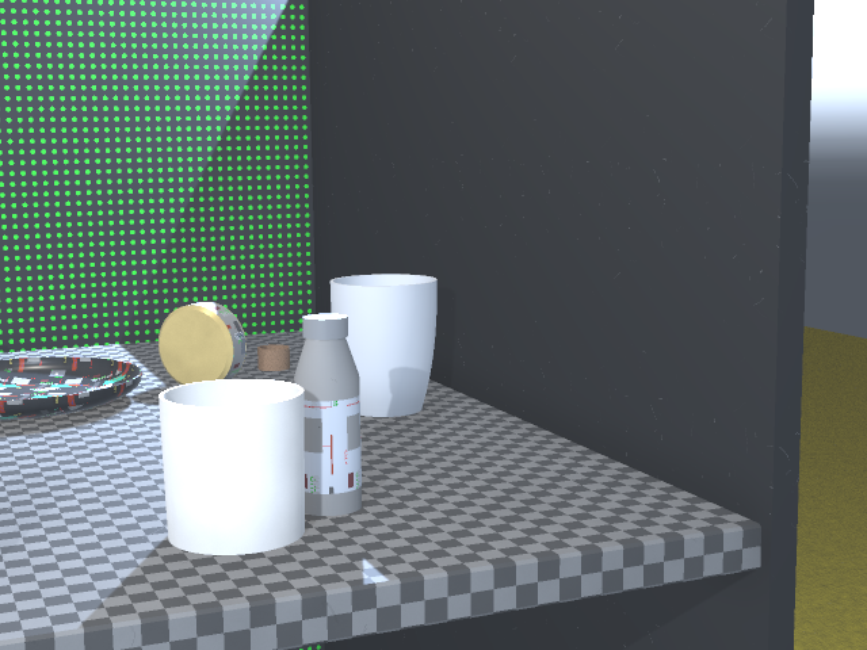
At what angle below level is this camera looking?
9 deg
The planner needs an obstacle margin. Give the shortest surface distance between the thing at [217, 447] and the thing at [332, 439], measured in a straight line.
1.2 cm
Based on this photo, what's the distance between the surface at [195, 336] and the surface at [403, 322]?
25.0 cm
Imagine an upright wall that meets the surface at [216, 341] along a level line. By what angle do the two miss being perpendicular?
90 deg
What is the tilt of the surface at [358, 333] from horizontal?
86 deg
